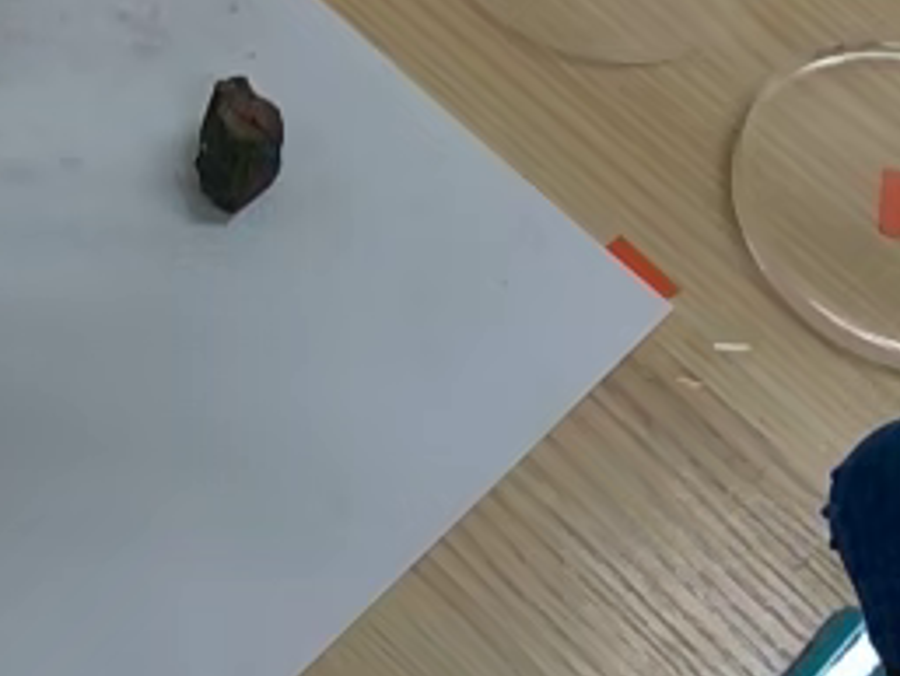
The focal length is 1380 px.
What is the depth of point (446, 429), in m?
0.303
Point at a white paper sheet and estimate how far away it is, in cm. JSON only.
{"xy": [89, 453], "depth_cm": 29.0}
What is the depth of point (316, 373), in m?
0.304
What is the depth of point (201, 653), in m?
0.277
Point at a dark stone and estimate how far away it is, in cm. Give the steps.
Pixel: (243, 131)
Opposite edges: (239, 78), (239, 208)
Apparent size = 208 - 78 = 130 px
True size ≈ 2.8 cm
Distance from the camera = focal length * true size / apparent size = 1380 * 2.8 / 130 = 29.7 cm
